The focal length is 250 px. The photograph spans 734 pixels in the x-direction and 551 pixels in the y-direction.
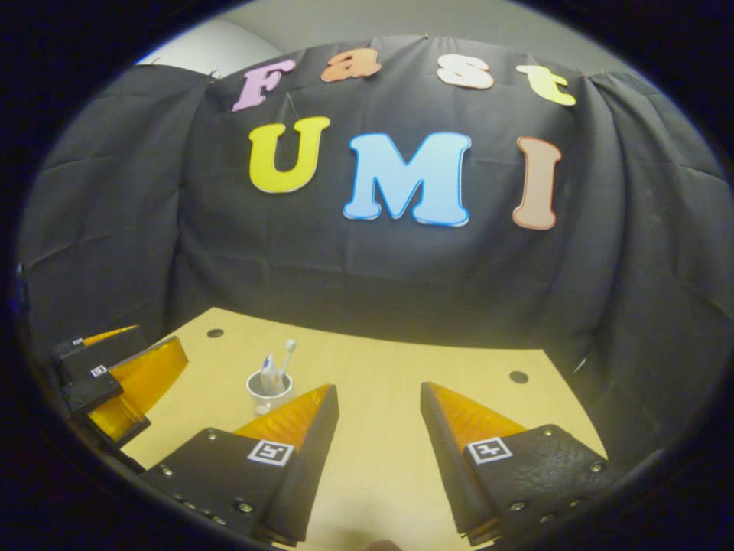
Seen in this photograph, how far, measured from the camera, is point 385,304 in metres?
0.732

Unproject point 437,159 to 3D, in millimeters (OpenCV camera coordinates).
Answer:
(203, -392, 631)

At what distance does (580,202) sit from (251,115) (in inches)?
50.62

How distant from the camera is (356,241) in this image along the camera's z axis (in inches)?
28.87

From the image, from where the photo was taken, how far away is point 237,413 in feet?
1.143

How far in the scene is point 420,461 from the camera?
0.275m

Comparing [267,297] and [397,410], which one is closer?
[397,410]

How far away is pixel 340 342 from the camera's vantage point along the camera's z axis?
25.55 inches

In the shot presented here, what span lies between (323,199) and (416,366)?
2.040 ft

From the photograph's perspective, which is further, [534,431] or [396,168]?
[396,168]

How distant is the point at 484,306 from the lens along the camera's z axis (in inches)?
26.03

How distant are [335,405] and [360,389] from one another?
1.245 ft

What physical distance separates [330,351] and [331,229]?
413 mm

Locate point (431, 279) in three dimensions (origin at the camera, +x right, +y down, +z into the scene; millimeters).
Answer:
(185, 13, 685)

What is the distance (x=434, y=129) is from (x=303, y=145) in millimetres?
451

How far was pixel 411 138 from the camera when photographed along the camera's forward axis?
2.132 feet

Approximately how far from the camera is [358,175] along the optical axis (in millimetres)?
707

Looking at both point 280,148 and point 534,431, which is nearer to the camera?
point 534,431

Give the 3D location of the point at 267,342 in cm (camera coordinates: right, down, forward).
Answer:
(-27.4, 20.5, 61.2)

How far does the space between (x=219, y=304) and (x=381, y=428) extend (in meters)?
0.877

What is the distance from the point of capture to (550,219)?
56.2 cm

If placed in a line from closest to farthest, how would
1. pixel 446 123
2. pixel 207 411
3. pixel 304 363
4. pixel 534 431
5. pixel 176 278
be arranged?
pixel 534 431 < pixel 207 411 < pixel 304 363 < pixel 446 123 < pixel 176 278

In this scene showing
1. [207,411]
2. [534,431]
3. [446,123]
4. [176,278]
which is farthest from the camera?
[176,278]
